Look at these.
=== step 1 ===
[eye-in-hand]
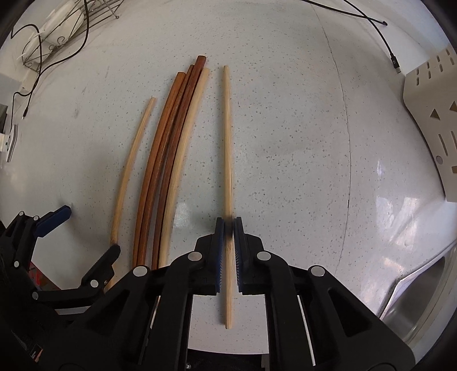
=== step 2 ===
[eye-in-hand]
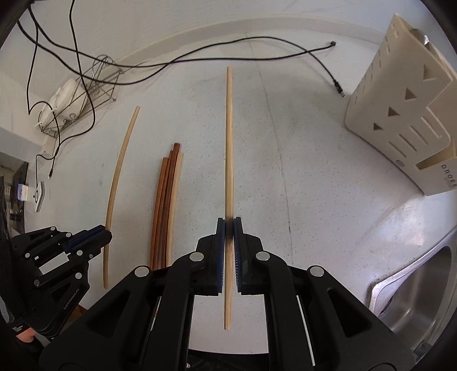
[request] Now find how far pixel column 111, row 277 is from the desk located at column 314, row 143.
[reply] 37.7 cm
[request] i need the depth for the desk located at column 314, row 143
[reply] 20.0 cm
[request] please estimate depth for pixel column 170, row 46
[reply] 28.1 cm
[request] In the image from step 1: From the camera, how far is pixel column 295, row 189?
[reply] 12.8 cm
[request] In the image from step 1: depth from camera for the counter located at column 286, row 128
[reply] 12.8 cm
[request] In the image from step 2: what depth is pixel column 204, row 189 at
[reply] 21.6 cm
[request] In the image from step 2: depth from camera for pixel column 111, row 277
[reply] 21.8 cm
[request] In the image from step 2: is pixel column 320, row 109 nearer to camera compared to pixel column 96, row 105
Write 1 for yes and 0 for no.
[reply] 1
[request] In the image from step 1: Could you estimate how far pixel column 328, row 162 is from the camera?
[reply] 12.6 cm
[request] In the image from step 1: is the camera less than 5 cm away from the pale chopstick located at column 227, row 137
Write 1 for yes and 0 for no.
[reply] 0
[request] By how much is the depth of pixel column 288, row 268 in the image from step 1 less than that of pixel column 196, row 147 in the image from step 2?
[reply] 16.2 cm
